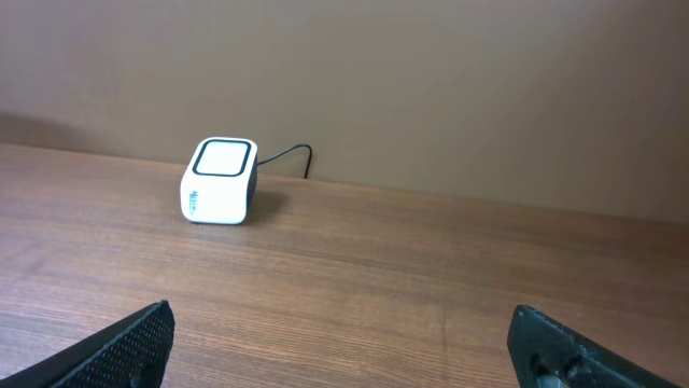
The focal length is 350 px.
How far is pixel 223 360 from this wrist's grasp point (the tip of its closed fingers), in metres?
0.25

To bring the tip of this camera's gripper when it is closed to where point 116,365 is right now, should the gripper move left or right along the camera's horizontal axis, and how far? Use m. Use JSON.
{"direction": "left", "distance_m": 0.047}

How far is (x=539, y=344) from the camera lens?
0.08 m

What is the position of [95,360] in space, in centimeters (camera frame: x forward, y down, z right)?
(6.6, 3.2, -4.7)

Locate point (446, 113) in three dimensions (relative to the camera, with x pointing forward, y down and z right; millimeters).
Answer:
(565, -128, 170)

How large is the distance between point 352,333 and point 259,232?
0.672 feet

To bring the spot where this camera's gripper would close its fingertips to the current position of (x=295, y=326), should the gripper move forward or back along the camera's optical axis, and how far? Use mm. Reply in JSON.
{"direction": "forward", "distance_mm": 238}

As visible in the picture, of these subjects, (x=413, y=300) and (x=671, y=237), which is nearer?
(x=413, y=300)

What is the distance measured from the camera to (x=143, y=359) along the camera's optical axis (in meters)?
0.08

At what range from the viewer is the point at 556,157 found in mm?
574

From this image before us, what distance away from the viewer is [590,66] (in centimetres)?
50.8

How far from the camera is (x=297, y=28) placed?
53.7 centimetres

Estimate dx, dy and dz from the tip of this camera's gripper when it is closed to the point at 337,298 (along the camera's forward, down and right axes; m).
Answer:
(0.277, 0.077, -0.004)

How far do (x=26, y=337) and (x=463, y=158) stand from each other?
59.3 cm

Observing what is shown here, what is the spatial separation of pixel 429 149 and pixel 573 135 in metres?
0.23

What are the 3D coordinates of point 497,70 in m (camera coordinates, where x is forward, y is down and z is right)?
(0.527, -0.186, 0.238)

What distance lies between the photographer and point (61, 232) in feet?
1.45

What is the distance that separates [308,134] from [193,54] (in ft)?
0.75

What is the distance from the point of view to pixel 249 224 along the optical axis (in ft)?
1.61

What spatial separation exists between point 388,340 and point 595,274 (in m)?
0.31

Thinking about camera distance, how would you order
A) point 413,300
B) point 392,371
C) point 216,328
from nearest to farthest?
1. point 392,371
2. point 216,328
3. point 413,300

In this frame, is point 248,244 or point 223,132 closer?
point 248,244

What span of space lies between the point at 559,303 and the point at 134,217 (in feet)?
1.81

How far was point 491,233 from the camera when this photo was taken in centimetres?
51.8

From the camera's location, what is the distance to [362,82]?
560mm

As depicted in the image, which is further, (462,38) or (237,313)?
(462,38)

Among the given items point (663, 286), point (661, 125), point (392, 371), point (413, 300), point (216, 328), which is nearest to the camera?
point (392, 371)
